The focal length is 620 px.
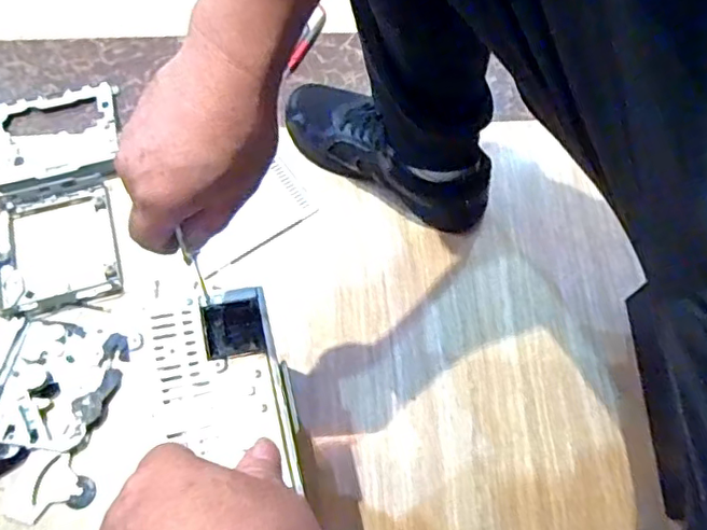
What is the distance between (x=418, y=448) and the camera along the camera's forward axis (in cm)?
62.0

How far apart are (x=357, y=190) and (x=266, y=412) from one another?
356 millimetres

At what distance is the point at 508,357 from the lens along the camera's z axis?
65.8cm

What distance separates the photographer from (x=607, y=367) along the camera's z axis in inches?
25.75

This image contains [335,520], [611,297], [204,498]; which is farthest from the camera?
[611,297]

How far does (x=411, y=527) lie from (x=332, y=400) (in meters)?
0.14

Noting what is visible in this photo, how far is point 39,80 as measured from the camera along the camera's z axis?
79.7 centimetres

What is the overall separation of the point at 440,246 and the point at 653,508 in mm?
342

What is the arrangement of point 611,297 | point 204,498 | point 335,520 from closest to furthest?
point 204,498, point 335,520, point 611,297

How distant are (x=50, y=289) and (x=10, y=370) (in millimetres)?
98

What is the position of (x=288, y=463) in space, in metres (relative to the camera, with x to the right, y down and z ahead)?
(-0.045, 0.138, 0.431)

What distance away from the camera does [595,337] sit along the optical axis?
66.6cm

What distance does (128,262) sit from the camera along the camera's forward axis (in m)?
0.70

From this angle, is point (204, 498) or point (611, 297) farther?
point (611, 297)

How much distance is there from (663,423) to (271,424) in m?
0.42

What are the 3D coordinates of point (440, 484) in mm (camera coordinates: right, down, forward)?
(86, 216, 607)

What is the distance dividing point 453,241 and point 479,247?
0.100ft

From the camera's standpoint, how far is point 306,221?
0.72 metres

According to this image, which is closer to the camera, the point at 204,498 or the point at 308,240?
the point at 204,498

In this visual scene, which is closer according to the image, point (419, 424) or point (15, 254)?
point (419, 424)

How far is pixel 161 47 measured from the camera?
82.4 cm

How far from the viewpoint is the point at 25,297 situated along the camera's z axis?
0.68 m

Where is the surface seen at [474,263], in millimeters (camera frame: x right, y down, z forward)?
(139, -2, 704)
